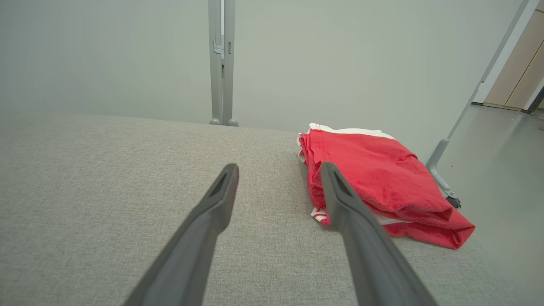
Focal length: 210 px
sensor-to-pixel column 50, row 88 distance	26.8 inches
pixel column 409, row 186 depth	8.9 inches
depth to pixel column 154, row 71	26.7 inches
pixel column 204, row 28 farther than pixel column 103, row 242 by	17.0 inches
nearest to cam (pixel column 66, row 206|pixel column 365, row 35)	pixel column 66, row 206
